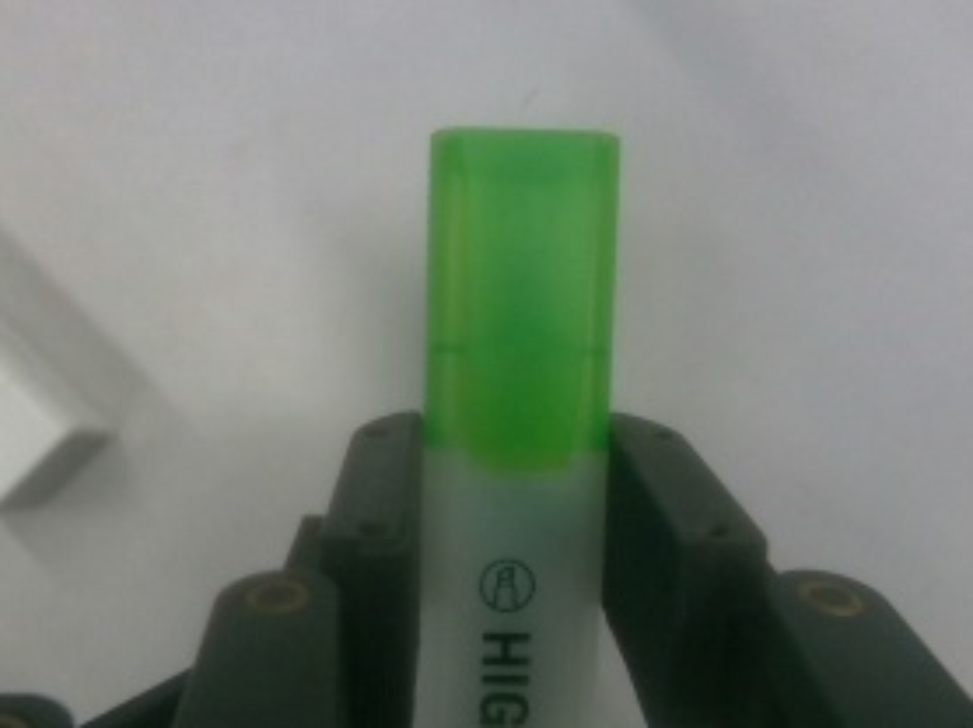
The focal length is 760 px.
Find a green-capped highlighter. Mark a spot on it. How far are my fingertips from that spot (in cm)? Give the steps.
Where the fingertips would meet: at (503, 478), depth ≈ 11.2 cm
Green-capped highlighter: at (523, 183), depth ≈ 7.7 cm
Forward = object depth - fingertip depth = 7.7 - 11.2 = -3.5 cm
Right of the fingertips ≈ -0.1 cm
Down from the fingertips ≈ -3.2 cm
Total distance = sqrt(forward^2 + right^2 + down^2) = sqrt((-3.5)^2 + (-0.1)^2 + (-3.2)^2) = 4.7 cm
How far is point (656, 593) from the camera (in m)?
0.076
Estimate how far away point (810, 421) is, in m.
0.138
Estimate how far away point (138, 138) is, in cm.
13.5
